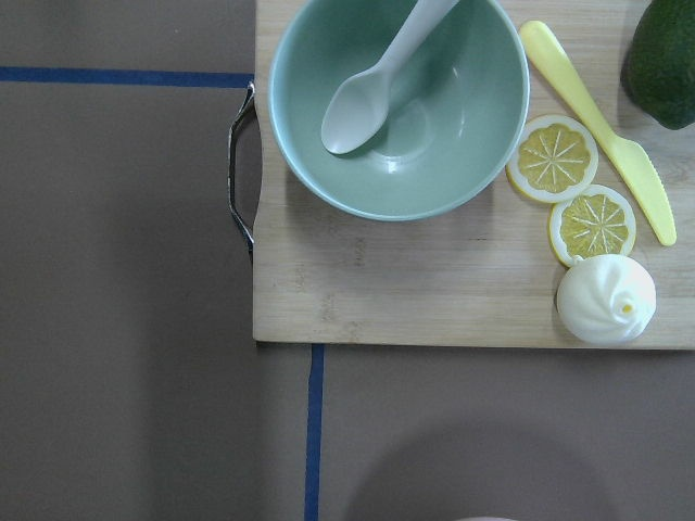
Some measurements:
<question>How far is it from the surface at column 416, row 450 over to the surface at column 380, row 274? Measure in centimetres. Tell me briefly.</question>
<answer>About 12.8 cm, straight-line.</answer>
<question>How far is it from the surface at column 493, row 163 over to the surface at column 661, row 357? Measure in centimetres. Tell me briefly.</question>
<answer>About 20.2 cm, straight-line.</answer>
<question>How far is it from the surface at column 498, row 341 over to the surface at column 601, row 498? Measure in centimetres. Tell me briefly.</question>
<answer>About 13.7 cm, straight-line.</answer>
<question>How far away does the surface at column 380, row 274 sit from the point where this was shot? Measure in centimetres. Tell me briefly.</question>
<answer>34.0 cm.</answer>
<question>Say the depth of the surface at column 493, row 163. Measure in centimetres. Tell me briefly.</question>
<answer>About 26.8 cm.</answer>
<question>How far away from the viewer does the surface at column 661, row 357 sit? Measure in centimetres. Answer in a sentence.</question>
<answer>I'd say 34.9 cm.</answer>
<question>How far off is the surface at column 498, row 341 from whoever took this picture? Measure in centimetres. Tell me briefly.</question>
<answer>About 34.3 cm.</answer>
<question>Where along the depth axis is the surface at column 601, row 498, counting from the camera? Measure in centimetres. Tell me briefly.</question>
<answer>Depth: 35.3 cm.</answer>
